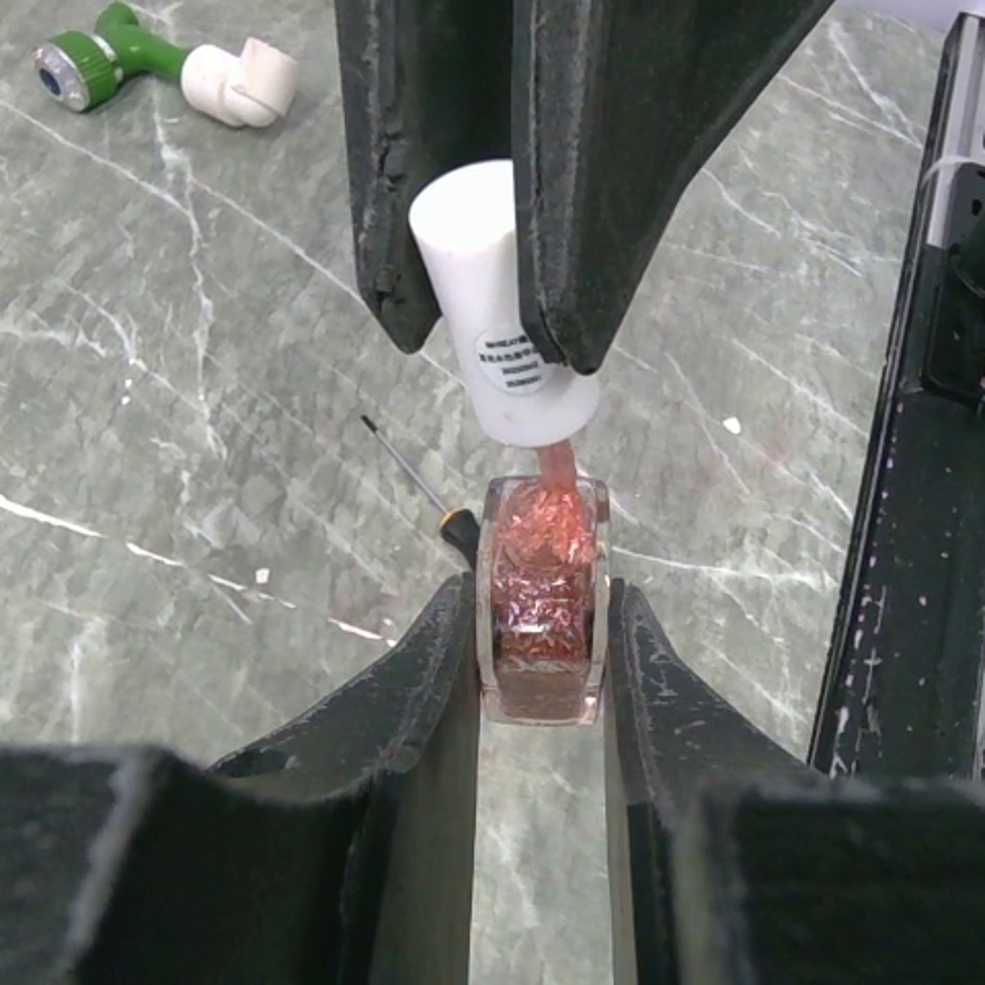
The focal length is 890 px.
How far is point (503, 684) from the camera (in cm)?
14.1
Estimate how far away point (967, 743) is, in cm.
39.1
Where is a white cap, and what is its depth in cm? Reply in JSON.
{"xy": [536, 401], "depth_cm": 10.3}
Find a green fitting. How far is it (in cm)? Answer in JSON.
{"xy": [89, 62], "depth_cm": 50.5}
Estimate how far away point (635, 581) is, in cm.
41.8
